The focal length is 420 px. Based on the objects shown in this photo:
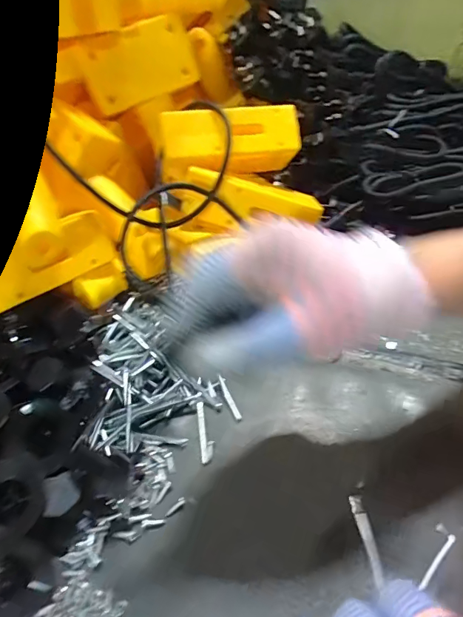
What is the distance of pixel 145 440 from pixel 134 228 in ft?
0.551

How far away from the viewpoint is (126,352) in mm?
341

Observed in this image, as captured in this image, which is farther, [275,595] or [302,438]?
[302,438]

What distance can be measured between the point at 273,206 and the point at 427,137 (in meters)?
0.193

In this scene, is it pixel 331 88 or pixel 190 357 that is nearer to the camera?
pixel 190 357

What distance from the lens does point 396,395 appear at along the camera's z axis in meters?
0.317

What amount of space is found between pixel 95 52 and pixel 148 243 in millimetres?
186

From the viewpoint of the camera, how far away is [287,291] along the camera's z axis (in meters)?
0.188

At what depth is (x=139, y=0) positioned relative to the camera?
0.379m

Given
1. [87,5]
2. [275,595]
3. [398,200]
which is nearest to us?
[275,595]

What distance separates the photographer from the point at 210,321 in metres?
0.197

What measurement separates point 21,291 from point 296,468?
0.236 metres

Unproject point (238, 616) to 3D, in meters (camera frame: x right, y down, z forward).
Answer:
(0.004, 0.170, 0.234)

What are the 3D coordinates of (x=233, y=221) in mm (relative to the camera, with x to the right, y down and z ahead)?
(2, -80, 387)

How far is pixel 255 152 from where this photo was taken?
39.3cm

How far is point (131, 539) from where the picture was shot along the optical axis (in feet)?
0.869

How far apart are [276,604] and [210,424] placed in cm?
11.7

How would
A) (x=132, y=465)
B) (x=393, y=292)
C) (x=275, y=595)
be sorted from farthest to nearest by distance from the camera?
(x=132, y=465) > (x=275, y=595) > (x=393, y=292)

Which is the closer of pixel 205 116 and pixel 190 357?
pixel 190 357

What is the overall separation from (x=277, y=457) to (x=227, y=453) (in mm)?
35

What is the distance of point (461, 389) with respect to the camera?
1.019 feet

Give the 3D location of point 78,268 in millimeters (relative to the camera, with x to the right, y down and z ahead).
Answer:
(-121, -32, 334)

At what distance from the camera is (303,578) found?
243mm
